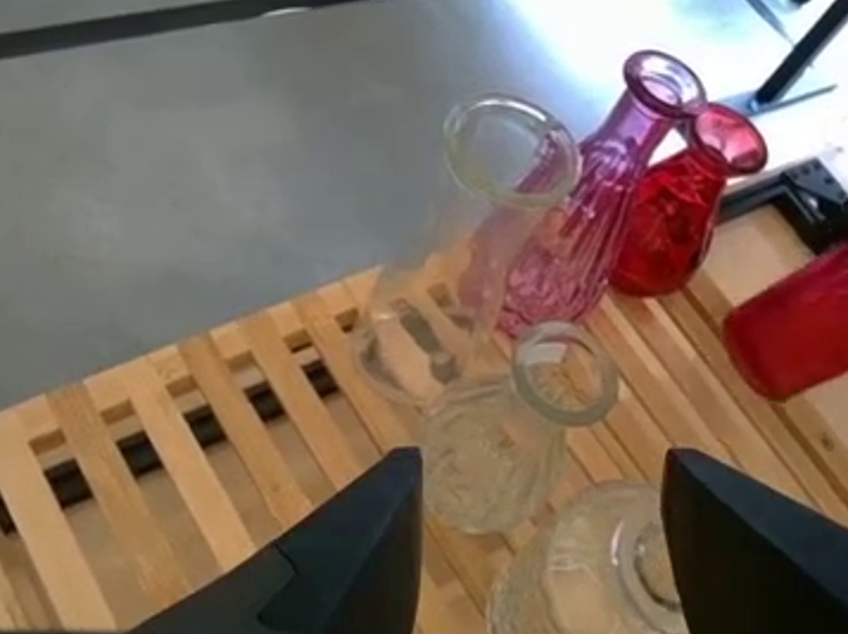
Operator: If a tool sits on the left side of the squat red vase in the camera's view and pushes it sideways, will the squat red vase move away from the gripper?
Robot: yes
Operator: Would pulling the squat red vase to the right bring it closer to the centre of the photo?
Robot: no
